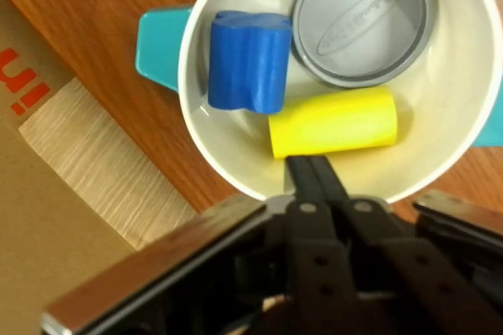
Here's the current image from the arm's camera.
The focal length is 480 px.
Question: Tell me which of the round grey lid and the pot is more distant from the lens.
Answer: The round grey lid is further away.

Question: Say how far the blue lobed block at <248, 65> is from the pot at <472, 72>. Give it in cm.
Answer: Roughly 9.4cm.

Question: From this photo, how wide is the yellow cylinder-like block at <336, 122>? Give it in cm.
Answer: Roughly 2.9cm.

Question: Measure the yellow cylinder-like block at <336, 122> for me, longest side. Give it in cm.
Answer: Roughly 6.1cm at its longest.

